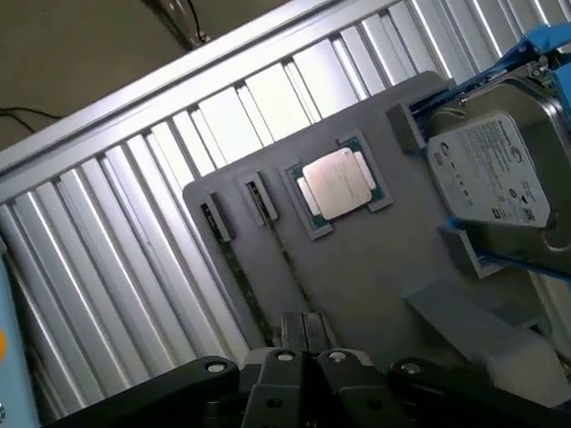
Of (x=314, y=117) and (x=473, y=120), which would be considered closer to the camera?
(x=473, y=120)

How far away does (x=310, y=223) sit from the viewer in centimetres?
30.5

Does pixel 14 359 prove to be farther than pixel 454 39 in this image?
No

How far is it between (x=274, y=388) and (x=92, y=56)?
1272 mm

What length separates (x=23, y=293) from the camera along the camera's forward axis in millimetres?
324

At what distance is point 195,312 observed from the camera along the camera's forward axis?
1.071 feet

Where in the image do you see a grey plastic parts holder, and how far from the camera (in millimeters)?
(378,266), 316 millimeters

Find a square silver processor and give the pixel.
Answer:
[335, 184]

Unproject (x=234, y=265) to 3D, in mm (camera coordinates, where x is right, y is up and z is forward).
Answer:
(-38, -38, 315)

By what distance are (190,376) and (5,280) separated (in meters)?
0.261

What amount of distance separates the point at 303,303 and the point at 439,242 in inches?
4.30

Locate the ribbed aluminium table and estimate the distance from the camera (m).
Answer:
(120, 254), 0.325 m

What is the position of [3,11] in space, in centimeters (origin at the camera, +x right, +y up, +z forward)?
(-79.6, 57.2, 114.5)

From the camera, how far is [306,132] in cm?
31.1

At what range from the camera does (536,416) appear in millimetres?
84

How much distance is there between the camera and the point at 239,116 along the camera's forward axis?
0.317 meters

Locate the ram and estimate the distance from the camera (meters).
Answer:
(283, 266), 0.316 meters

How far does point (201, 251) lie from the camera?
1.070 ft

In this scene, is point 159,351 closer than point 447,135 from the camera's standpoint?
No

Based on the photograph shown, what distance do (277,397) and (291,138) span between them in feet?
0.795

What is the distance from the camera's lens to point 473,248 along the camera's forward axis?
0.296 metres
